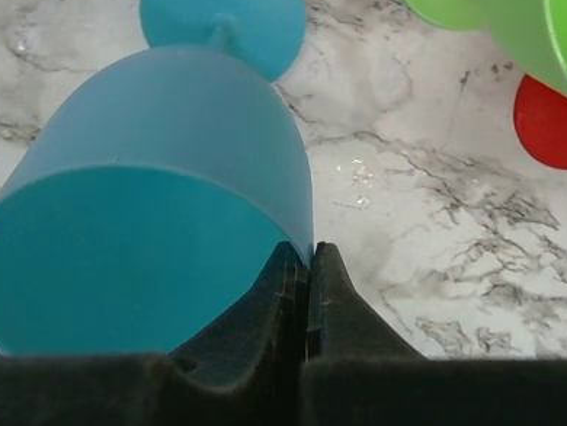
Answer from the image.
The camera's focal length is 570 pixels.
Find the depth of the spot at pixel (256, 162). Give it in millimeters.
~128 millimeters
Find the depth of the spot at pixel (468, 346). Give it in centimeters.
~35.9 centimeters
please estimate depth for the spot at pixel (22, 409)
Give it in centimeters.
~3.3 centimeters
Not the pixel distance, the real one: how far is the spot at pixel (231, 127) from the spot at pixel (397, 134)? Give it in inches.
~7.1 inches
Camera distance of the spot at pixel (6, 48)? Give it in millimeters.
~272 millimeters
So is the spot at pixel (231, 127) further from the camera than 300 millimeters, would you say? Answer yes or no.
no
